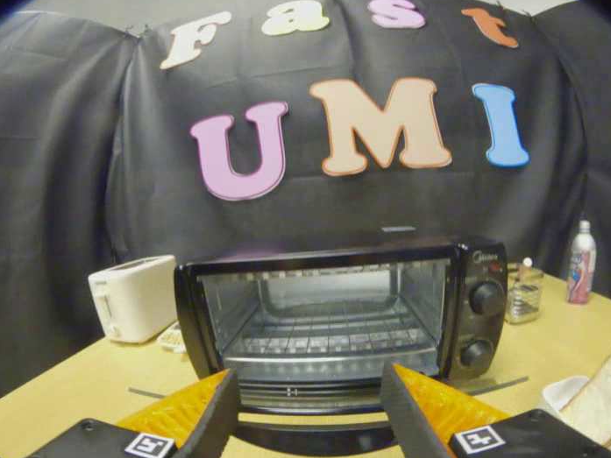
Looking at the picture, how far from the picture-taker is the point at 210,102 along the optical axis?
2.587 feet

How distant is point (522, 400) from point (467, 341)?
12.5cm

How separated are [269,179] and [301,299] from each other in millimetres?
414

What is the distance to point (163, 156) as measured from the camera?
819 mm

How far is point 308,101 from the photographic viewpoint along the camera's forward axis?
0.725m

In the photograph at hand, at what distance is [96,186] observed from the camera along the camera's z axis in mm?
792

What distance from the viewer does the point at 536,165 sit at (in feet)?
2.075

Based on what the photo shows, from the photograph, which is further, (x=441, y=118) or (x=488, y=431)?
(x=441, y=118)

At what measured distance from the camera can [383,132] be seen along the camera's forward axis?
695 mm

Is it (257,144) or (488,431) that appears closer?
(488,431)

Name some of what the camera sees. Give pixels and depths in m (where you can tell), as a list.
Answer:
- white toaster [131,298]: 0.482 m
- toaster oven [342,314]: 0.454 m
- glass jar [523,293]
- small white plate [561,392]
- door [310,433]
- bottle [582,264]

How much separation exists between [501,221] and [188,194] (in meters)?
0.914

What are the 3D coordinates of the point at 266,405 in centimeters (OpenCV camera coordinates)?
(-4.7, 23.0, 26.7)

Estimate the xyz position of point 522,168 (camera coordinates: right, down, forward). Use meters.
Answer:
(0.623, -0.226, 0.645)

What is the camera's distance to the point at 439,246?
247 millimetres

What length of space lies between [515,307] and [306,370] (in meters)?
0.391

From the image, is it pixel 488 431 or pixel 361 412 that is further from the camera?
pixel 361 412

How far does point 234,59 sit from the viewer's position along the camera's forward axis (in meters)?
0.767
